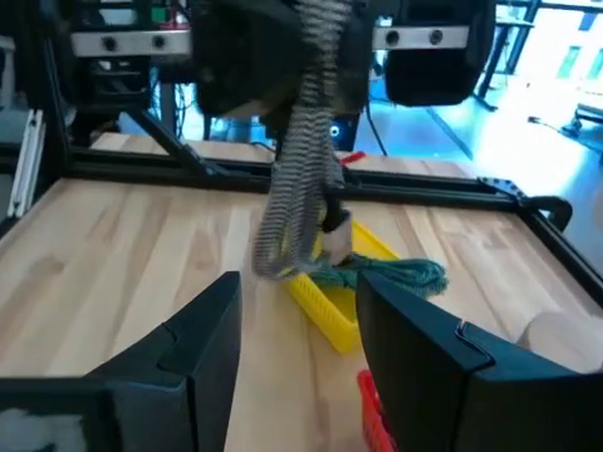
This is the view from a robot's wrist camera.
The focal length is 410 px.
Operator: offset fingertips→the red basket @ [376, 433], gripper frame, all three axes
Report lengths in centimeters.
Robot: right: 6.1 centimeters, down: 17.4 centimeters, forward: 11.1 centimeters
Operator: Side offset from my fingertips to the yellow basket @ [328, 305]? Report lengths in centimeters.
Robot: right: 4.3 centimeters
Operator: How far ahead, along the approach direction, is the yellow basket @ [328, 305] from the gripper fingers? Report lengths in centimeters.
Robot: approx. 23.0 centimeters
Operator: State the up/down offset of the yellow basket @ [328, 305] from the gripper's pointing line in the gripper's frame. Report lengths in centimeters.
Robot: down: 14.7 centimeters
